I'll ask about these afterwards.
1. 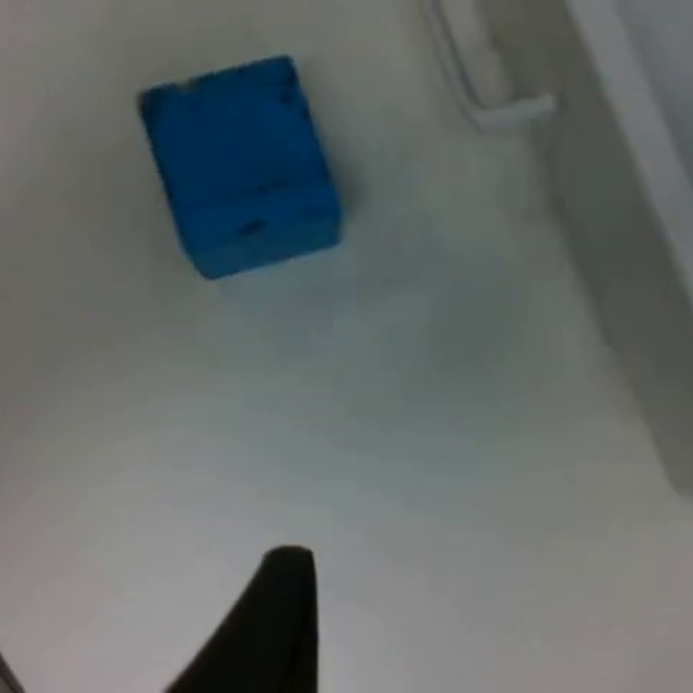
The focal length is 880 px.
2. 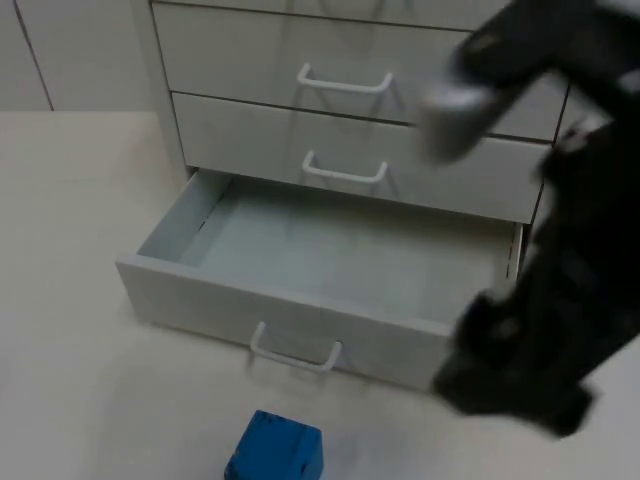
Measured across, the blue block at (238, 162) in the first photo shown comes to 4.9 cm.
